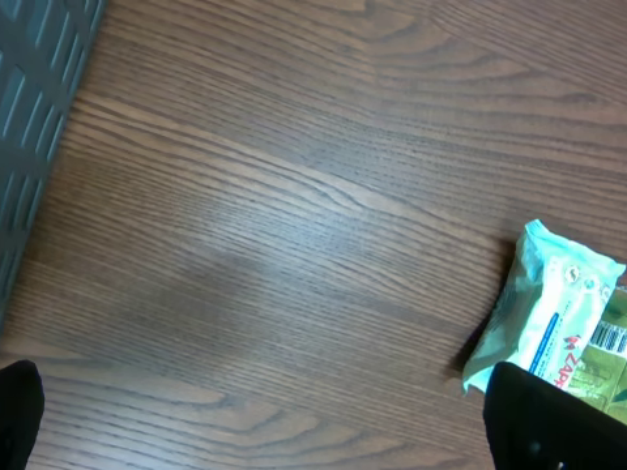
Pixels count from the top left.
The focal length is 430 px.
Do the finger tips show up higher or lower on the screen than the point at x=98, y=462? higher
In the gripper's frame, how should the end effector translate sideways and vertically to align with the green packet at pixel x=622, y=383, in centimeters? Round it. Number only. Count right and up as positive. 25, -15
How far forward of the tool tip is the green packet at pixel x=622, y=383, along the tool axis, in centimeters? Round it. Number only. 15
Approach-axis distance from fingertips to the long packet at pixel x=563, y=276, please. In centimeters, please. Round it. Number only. 16
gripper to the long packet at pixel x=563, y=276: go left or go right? right
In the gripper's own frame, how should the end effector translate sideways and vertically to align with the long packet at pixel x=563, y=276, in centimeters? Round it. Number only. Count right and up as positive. 20, -7
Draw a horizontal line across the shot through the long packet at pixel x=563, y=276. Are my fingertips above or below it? below
